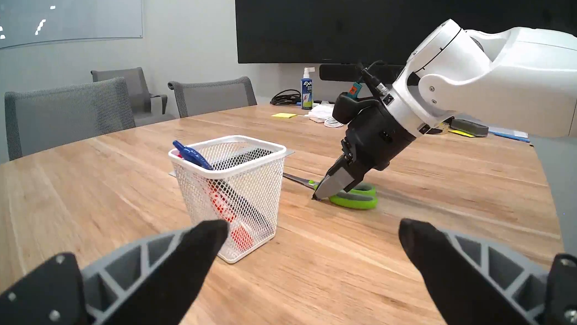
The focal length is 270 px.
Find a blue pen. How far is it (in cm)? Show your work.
Pixel: (192, 154)
Endpoints: (174, 147), (210, 164)
Apparent span = sqrt((210 - 174)^2 + (164 - 147)^2) = 40 px
Real span ≈ 3.6 cm
Distance = focal length * real span / apparent span = 270 * 3.6 / 40 = 24.3 cm
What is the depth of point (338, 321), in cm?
20.8
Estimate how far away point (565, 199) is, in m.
0.920
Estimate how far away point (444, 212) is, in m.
0.375
